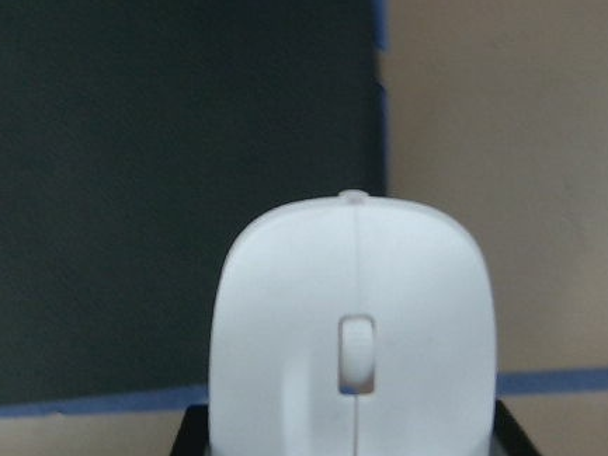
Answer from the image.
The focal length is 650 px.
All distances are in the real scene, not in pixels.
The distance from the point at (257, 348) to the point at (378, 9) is 0.116 meters.
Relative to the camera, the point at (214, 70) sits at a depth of 0.198 meters.
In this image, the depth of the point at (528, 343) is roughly 0.239 meters.
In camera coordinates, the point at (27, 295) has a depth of 0.219 meters.
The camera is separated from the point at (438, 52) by 0.204 meters.
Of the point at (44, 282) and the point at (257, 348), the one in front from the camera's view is the point at (257, 348).
